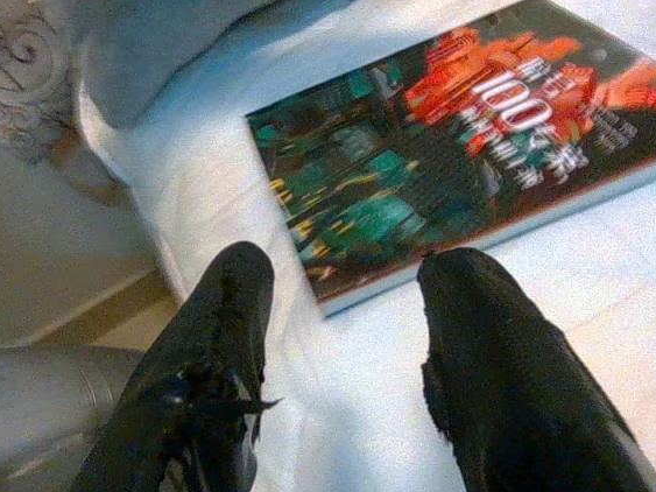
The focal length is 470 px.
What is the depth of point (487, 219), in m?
0.214
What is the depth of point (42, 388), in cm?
30.4
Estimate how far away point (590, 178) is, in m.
0.212
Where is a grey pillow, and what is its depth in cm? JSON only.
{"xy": [138, 13], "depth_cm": 30.7}
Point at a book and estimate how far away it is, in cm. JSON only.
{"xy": [520, 118], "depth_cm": 24.1}
